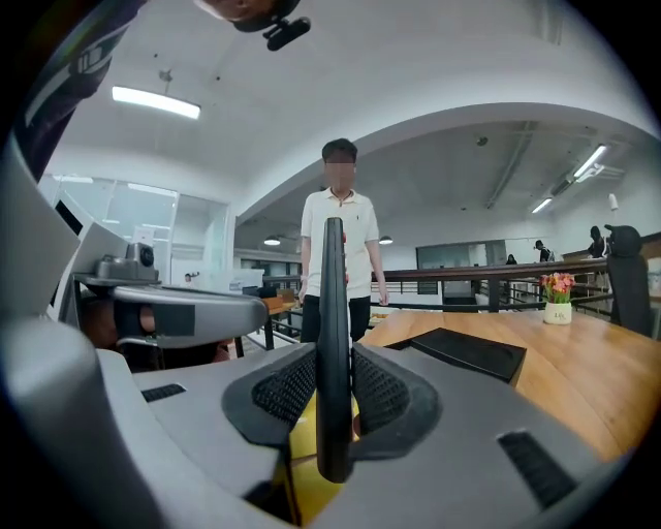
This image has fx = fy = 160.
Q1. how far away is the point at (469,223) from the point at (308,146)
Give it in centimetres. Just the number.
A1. 595.5

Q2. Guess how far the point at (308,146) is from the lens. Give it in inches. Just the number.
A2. 64.7

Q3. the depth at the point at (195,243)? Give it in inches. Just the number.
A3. 93.7

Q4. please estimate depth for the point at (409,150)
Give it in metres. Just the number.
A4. 2.698

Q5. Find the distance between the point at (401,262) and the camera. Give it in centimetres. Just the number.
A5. 635.5

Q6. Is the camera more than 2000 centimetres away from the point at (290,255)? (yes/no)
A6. No.

